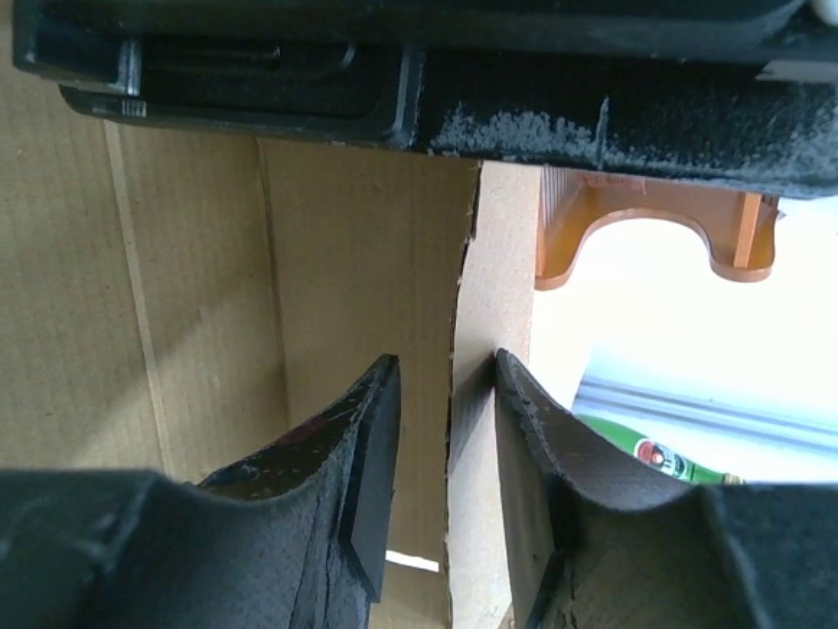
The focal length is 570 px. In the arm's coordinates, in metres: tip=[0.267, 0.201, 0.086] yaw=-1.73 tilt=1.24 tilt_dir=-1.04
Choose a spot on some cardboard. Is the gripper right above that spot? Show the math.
Cardboard: at (204, 283)
Where the gripper would land: (231, 328)
Error right in the picture ≈ -0.009 m
Error up in the picture ≈ 0.017 m
Picture right, in the arm's axes = (cos(yaw), sin(yaw)) = (cos(-1.73), sin(-1.73)) = (-0.159, -0.987)
Picture up, in the arm's axes = (-sin(yaw), cos(yaw)) = (0.987, -0.159)
Move = error right · picture right + error up · picture up = -0.009 · (-0.159, -0.987) + 0.017 · (0.987, -0.159) = (0.018, 0.006) m
New position = tip + move = (0.267, 0.201) + (0.018, 0.006) = (0.285, 0.207) m
Distance to move = √(0.018² + 0.006²) = 0.019 m
Lined up (within 0.02 m)? 0.019 < 0.02, so yes
